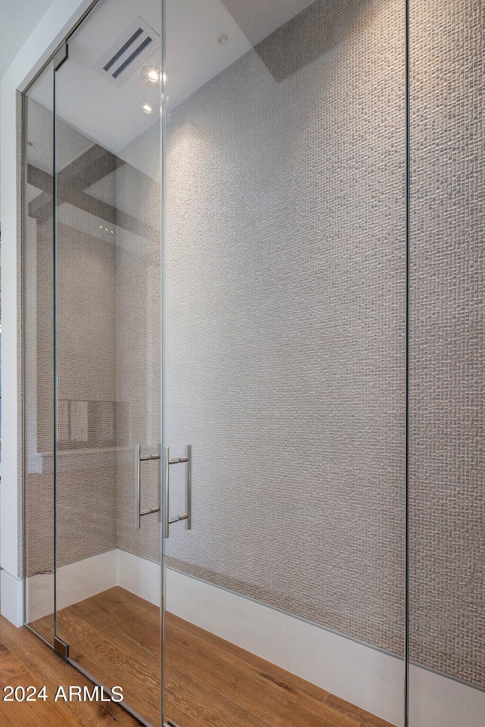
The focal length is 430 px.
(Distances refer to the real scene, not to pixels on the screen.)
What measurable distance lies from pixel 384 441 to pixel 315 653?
67cm

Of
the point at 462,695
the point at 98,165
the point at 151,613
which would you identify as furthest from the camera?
the point at 98,165

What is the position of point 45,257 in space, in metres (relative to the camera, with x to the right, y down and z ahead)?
(-1.01, -0.54, 2.18)

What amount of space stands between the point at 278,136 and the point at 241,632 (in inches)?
62.1

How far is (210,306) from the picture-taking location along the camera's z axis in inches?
56.1

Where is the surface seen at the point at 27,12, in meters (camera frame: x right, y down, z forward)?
(-1.04, -1.70, 2.06)

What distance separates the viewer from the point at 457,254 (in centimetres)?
127

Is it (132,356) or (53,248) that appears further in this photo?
(53,248)

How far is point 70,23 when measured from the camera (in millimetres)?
1979

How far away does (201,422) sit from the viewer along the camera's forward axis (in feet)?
4.68

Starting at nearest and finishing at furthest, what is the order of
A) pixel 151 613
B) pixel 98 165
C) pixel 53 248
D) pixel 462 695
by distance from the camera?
1. pixel 462 695
2. pixel 151 613
3. pixel 98 165
4. pixel 53 248

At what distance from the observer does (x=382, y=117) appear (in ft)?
4.29

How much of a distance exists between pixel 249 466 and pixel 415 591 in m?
0.63

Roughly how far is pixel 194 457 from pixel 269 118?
44.6 inches

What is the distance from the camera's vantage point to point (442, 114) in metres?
1.30

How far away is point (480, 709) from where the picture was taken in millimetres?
1146

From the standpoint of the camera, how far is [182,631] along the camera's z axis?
1.39 metres

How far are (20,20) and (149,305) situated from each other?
5.79 feet

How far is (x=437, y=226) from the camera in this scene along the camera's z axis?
1.31 meters

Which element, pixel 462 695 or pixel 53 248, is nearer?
pixel 462 695

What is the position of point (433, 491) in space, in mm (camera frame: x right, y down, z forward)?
(586, 391, 1308)

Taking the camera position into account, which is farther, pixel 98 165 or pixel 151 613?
pixel 98 165

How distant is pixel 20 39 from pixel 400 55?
2.04m
